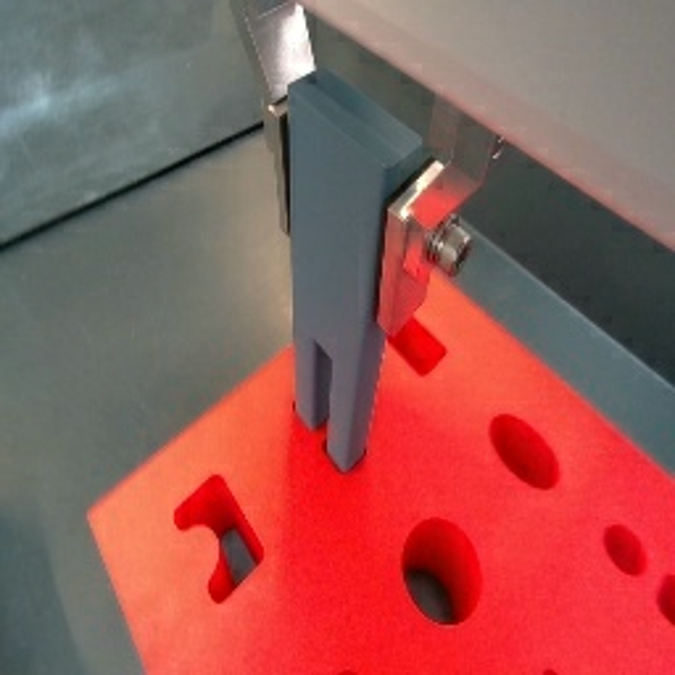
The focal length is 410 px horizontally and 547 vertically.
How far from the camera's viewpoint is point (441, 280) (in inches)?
10.98

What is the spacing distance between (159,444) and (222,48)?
0.350 metres

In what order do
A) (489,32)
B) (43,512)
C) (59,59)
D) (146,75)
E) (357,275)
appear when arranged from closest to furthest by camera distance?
(489,32) < (357,275) < (43,512) < (59,59) < (146,75)

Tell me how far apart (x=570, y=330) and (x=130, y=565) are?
1.076 feet

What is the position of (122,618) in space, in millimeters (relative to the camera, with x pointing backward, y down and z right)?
(-215, 111, -109)

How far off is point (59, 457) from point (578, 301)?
39.3cm

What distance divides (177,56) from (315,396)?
372 mm

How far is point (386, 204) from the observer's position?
4.35 inches

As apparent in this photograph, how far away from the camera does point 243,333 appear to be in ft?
1.043

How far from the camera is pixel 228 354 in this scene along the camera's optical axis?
1.006 feet

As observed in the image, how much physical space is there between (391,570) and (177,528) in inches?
3.88

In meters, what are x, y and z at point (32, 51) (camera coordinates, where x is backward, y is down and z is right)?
(-0.373, -0.196, -0.271)

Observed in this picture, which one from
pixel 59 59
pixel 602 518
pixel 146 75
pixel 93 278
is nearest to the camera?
pixel 602 518

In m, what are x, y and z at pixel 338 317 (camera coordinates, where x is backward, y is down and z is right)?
(-0.150, -0.005, 0.003)

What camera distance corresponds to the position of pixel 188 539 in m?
0.187

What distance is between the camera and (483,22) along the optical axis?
0.066 meters

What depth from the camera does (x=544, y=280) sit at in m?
0.353

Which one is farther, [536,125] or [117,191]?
[117,191]

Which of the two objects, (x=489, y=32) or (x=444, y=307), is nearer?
(x=489, y=32)

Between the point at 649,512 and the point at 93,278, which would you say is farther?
the point at 93,278

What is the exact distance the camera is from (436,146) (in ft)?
0.357

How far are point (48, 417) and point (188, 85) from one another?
0.294 meters

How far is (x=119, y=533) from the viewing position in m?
0.187
